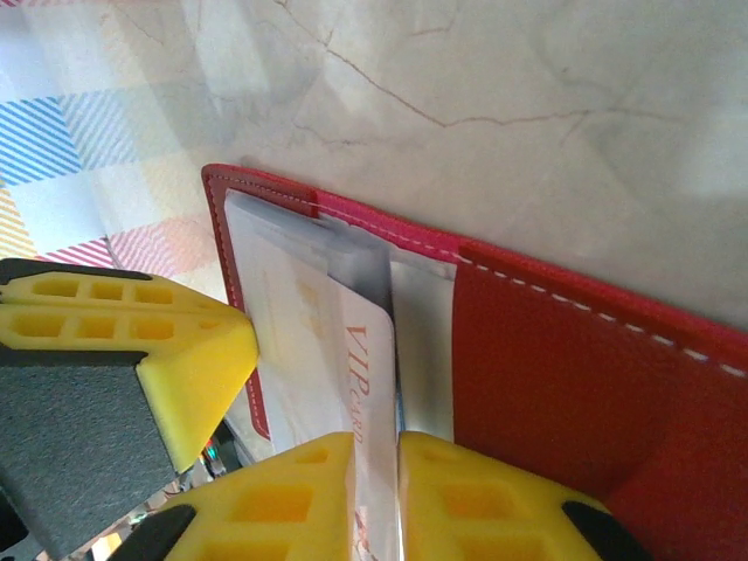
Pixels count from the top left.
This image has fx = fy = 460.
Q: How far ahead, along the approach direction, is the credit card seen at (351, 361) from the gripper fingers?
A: 7 mm
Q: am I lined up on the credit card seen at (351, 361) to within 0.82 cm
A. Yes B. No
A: B.
